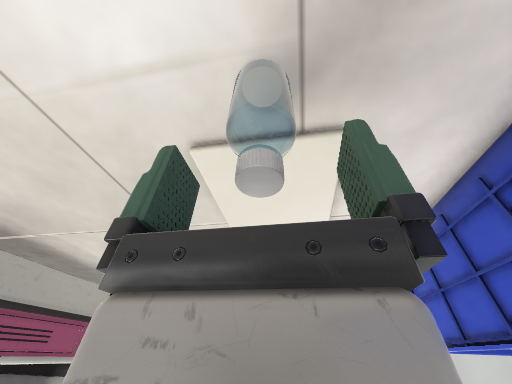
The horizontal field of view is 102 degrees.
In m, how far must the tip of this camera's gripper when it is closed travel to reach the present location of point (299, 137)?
0.136

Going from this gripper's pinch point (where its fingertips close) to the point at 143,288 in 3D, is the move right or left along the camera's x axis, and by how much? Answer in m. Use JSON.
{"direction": "left", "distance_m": 0.037}

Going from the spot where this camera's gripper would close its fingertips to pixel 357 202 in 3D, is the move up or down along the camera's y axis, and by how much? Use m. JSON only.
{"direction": "down", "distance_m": 0.026}

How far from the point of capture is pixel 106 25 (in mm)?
177

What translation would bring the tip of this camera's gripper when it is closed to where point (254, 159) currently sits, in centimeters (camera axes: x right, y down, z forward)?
(-0.4, 0.2, -0.5)

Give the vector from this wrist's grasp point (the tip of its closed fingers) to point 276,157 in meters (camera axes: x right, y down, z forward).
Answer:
(0.010, -0.001, 0.001)

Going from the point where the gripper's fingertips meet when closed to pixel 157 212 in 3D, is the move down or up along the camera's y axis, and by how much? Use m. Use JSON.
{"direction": "down", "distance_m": 0.031}

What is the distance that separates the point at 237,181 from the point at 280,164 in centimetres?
2.9

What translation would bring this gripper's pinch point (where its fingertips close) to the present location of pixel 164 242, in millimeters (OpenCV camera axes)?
(-35, 39, -57)

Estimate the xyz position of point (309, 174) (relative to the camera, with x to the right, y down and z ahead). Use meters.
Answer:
(0.076, -0.025, 0.294)

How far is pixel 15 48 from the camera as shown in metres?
0.192

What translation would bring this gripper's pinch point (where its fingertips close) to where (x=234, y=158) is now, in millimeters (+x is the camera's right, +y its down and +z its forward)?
(-31, -23, 145)

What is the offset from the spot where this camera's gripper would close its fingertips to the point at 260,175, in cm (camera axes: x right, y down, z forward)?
(0.0, 1.1, -0.3)

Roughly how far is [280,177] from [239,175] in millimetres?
25

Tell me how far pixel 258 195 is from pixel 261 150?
3.1cm

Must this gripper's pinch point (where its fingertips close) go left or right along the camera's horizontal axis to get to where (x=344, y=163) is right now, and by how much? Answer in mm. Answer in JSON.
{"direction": "right", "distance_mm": 46}

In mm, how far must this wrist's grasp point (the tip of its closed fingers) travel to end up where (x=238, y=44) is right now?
124

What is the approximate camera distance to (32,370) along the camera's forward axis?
0.599m

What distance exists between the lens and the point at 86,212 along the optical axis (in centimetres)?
41.8

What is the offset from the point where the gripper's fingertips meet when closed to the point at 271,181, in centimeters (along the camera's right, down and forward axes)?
(0.7, 1.4, 0.1)
